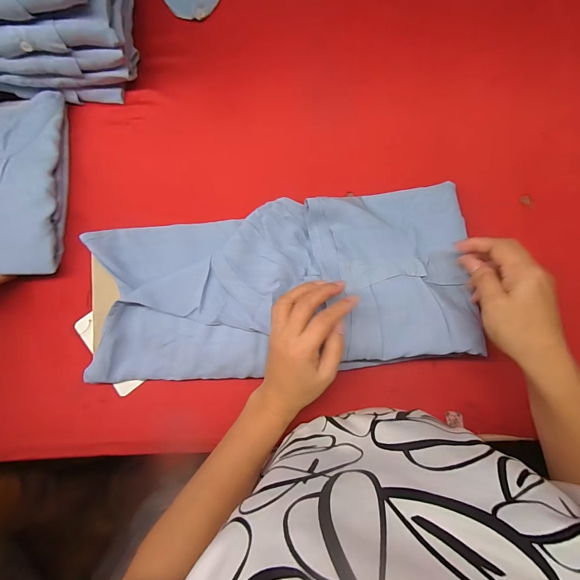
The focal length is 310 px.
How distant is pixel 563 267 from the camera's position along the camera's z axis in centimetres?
37.9

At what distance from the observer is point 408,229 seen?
0.373 meters

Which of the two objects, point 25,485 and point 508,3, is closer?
point 508,3

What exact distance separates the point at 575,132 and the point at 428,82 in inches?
7.54

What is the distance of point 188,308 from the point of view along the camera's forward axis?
394mm

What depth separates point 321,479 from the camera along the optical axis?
0.225m

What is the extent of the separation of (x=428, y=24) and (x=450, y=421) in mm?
534

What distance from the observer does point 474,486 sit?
193mm

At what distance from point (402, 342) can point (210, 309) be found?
0.762 ft

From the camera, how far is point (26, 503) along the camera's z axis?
2.343 ft

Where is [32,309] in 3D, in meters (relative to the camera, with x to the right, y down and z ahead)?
(-0.366, 0.028, 0.443)

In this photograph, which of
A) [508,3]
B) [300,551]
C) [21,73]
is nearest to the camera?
[300,551]

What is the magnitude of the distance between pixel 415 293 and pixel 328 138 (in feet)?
0.874

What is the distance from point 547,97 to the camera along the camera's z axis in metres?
0.394

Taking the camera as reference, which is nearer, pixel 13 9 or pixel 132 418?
pixel 13 9

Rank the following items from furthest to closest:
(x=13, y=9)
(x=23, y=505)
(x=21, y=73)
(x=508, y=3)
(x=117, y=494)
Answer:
1. (x=117, y=494)
2. (x=23, y=505)
3. (x=508, y=3)
4. (x=21, y=73)
5. (x=13, y=9)

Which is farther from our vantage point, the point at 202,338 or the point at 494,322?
the point at 202,338

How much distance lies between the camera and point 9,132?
16.82 inches

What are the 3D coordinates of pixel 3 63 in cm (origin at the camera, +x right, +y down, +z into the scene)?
(-33.7, -26.6, 36.6)

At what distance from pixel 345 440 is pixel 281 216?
0.257 meters

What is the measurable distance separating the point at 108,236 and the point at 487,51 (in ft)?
1.855

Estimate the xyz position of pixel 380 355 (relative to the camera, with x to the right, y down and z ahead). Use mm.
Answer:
(103, 74, 351)

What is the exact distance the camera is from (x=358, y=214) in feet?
1.261
